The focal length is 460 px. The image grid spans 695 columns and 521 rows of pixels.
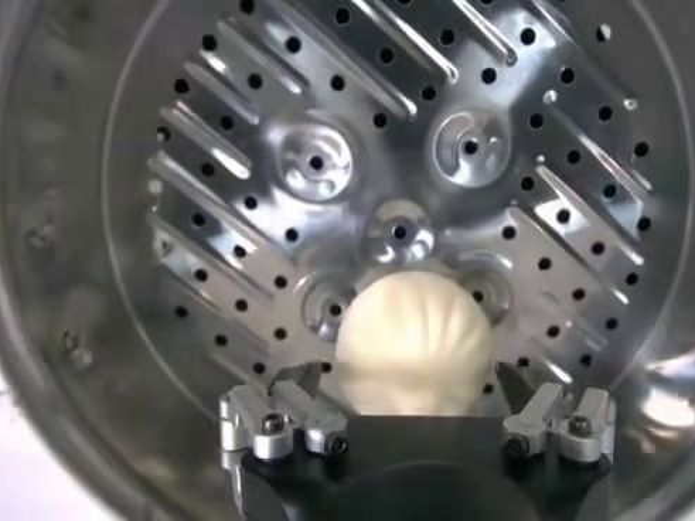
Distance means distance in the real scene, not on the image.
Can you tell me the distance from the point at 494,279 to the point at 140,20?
0.644ft

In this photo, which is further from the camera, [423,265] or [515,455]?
[423,265]

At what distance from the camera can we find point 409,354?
22.7 centimetres

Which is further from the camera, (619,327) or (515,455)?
(619,327)

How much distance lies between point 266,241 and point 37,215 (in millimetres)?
92

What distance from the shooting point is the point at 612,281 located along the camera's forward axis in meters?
0.22

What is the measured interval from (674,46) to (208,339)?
0.848 feet

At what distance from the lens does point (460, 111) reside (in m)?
0.21

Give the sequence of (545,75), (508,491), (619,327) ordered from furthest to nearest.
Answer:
(619,327), (545,75), (508,491)

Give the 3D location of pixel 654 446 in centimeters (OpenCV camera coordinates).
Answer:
(12.9, 7.8, 18.2)

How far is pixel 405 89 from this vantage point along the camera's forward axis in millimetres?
209

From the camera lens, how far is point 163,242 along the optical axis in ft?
0.78

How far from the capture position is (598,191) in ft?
0.70

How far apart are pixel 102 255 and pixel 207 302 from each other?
0.05 metres

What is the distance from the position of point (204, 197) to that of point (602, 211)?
194 millimetres

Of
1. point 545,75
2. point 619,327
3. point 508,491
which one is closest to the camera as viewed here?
point 508,491

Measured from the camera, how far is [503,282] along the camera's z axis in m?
0.23

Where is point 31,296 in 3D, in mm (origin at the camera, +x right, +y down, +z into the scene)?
(-119, 14, 186)

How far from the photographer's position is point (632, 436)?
206mm

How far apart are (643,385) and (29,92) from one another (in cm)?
28.5

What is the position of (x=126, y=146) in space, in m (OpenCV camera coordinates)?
(-0.100, -0.052, 0.220)

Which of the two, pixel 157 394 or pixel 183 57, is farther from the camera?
pixel 157 394

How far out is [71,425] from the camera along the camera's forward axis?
0.19m
